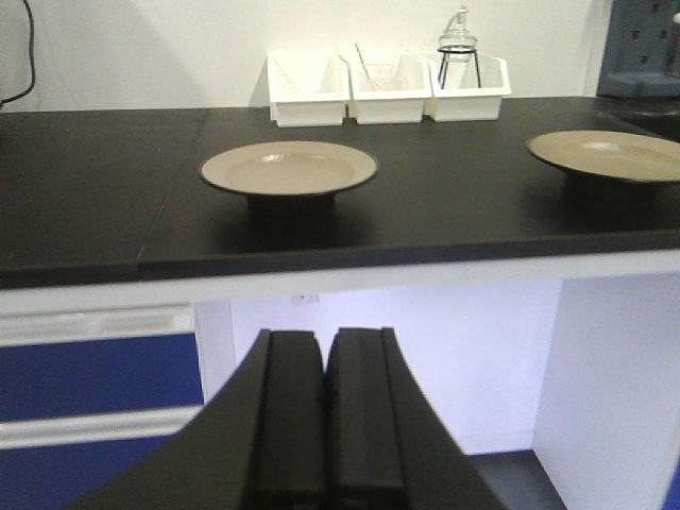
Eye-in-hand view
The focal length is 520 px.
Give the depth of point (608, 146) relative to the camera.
759 mm
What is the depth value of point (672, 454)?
790 mm
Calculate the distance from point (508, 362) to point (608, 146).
557 mm
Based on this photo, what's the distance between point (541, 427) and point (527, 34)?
900 mm
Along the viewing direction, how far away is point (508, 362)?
1140 mm
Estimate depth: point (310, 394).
98 mm
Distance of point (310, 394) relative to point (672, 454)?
916 mm
